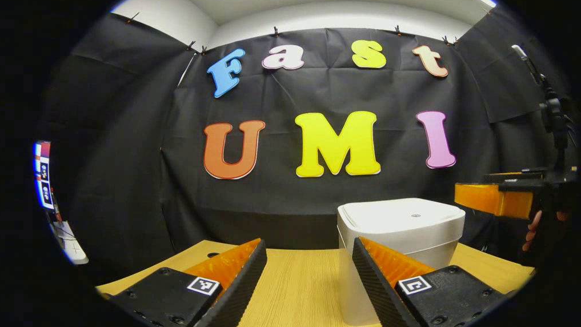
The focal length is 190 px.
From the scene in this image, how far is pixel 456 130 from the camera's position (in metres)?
0.552

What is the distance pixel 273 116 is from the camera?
2.422 ft

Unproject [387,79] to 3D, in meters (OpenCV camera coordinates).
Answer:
(0.441, -0.456, 0.683)

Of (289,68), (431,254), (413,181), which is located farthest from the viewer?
(289,68)

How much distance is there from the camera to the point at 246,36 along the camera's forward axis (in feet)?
2.734

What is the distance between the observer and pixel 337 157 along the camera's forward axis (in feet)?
2.237

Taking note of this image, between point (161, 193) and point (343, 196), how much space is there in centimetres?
80.9

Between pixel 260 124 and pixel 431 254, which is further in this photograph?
pixel 260 124

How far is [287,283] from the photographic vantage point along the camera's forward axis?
390 millimetres

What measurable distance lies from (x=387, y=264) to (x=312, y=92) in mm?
762

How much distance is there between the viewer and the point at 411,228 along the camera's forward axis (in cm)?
16.2

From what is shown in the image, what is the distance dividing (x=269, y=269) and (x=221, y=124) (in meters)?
0.673

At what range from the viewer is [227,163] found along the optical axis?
0.742m

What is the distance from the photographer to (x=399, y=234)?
0.164m

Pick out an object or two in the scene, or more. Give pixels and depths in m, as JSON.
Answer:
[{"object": "white desktop bin", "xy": [401, 230], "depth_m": 0.164}, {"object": "wooden table", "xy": [299, 292], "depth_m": 0.340}]

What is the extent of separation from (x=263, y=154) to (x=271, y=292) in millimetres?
553

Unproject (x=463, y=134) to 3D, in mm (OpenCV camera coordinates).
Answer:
(773, -157, 536)

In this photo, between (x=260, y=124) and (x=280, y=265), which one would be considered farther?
(x=260, y=124)
